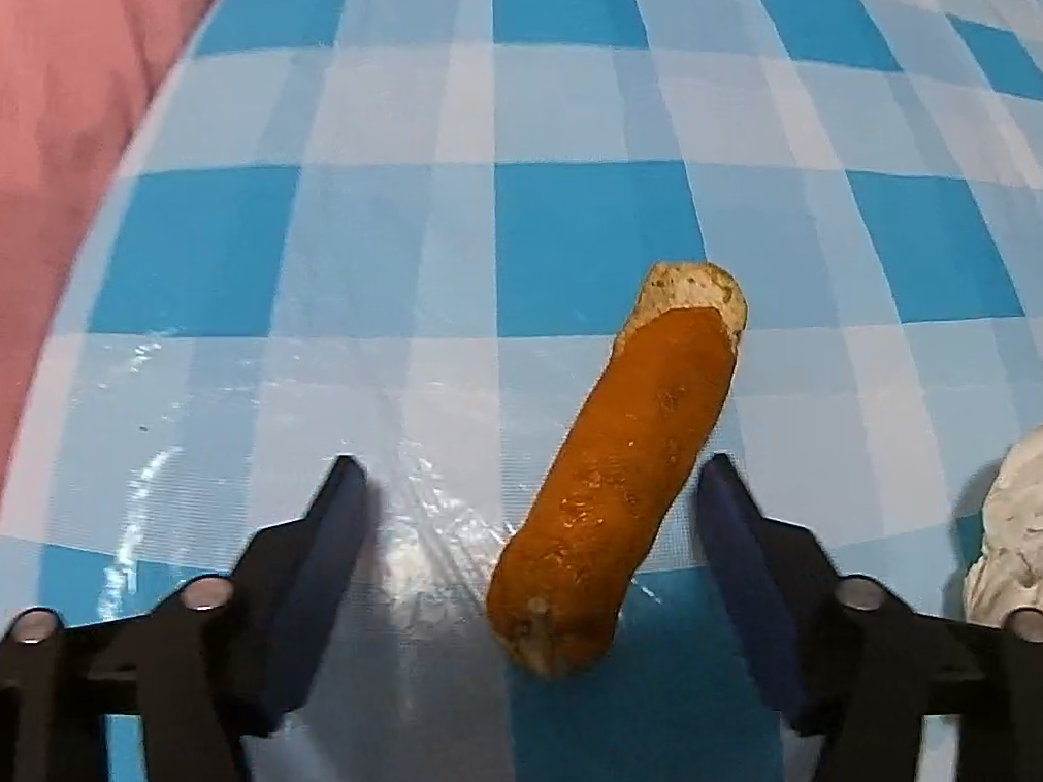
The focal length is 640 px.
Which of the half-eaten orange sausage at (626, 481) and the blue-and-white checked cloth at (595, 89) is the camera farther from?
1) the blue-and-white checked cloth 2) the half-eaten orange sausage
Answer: 1)
